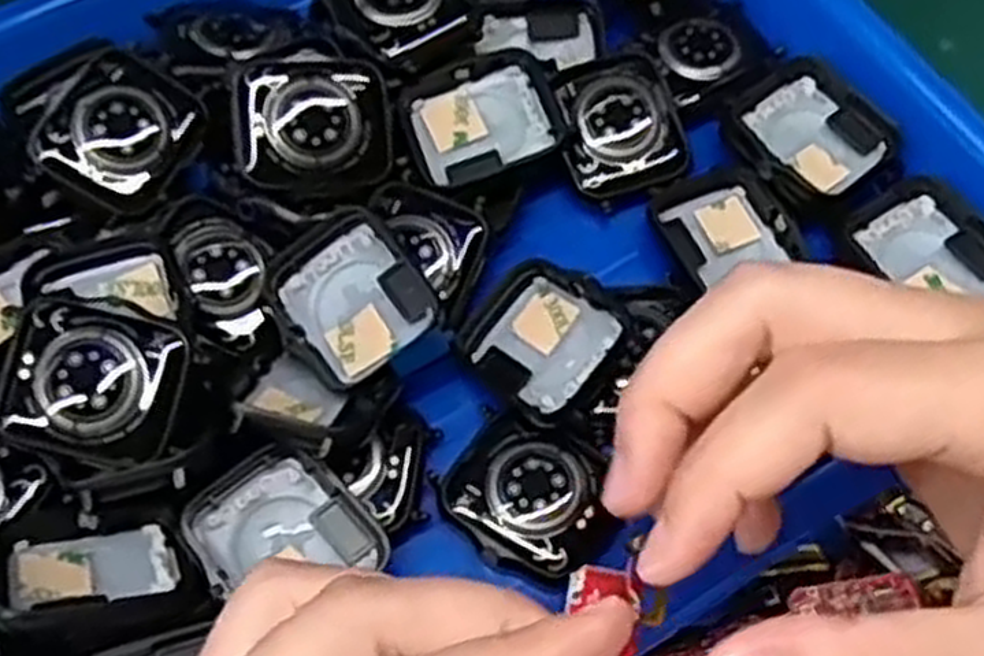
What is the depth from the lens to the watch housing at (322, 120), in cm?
28.9
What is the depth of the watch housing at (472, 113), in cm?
30.4
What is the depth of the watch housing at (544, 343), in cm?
27.9
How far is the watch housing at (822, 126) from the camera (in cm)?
30.7
